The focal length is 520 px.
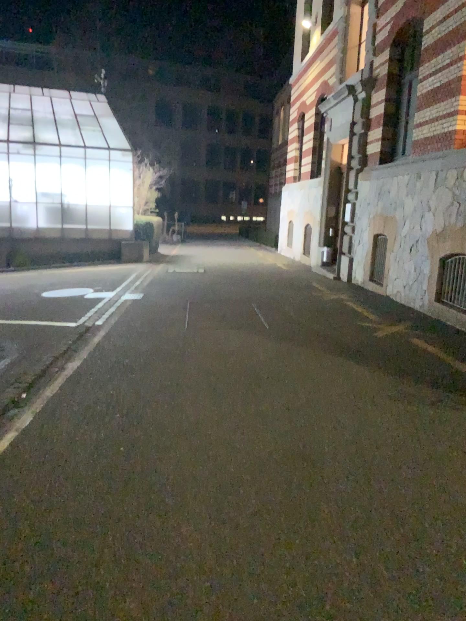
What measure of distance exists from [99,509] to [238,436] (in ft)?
3.84

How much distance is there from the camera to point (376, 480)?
9.82 feet

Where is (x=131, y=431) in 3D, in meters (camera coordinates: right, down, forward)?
(-0.70, 0.89, 3.62)

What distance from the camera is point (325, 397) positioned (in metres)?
4.33

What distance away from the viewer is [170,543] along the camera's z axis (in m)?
2.38

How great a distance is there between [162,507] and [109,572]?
53cm

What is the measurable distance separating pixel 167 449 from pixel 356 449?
1237 millimetres

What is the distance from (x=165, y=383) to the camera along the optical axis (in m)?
4.64

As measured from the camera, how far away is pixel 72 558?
2273 millimetres

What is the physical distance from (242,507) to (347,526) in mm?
531

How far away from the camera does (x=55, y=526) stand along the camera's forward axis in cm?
250

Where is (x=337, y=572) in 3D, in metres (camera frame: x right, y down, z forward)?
(0.45, 1.14, 2.21)

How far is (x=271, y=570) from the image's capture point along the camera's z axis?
221 cm

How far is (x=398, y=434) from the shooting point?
12.0 ft

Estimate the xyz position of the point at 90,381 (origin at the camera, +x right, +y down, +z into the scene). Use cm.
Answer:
(-128, 70, 468)

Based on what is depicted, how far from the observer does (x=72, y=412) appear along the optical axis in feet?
13.0
